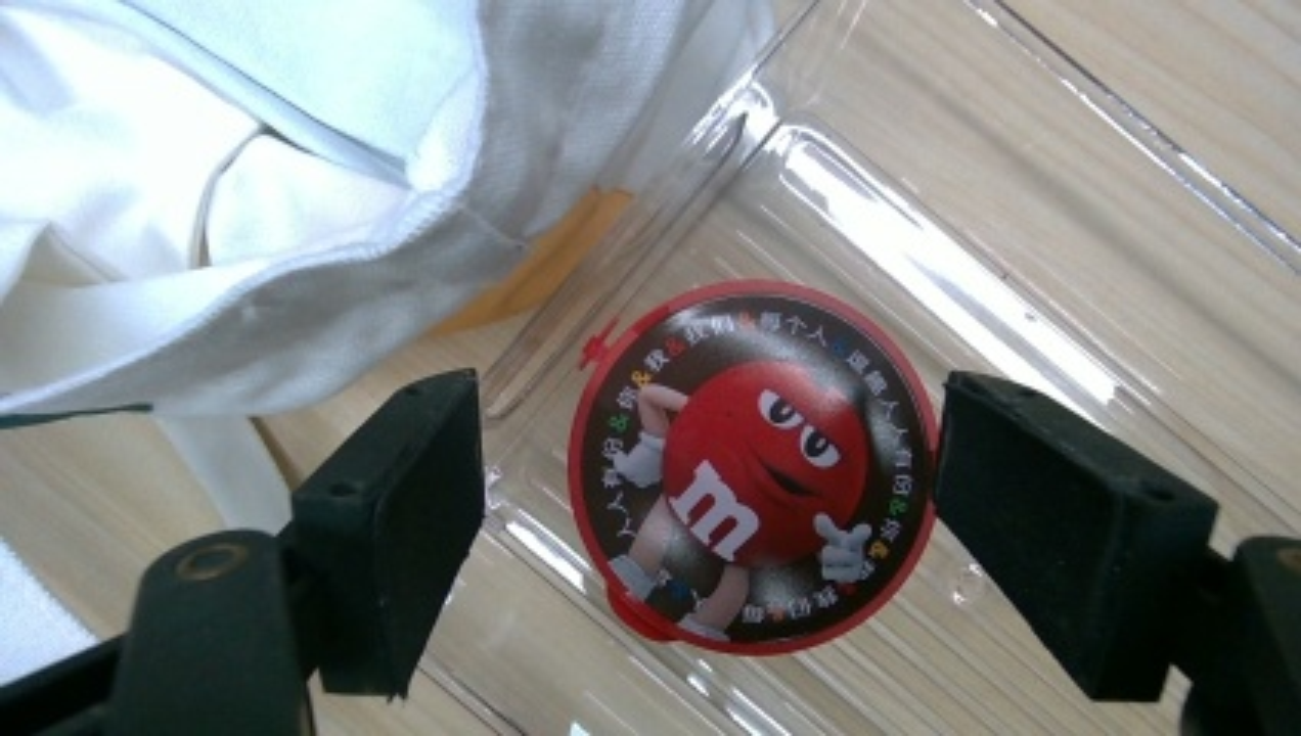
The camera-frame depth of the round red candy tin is 95 millimetres.
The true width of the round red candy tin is 57 millimetres.
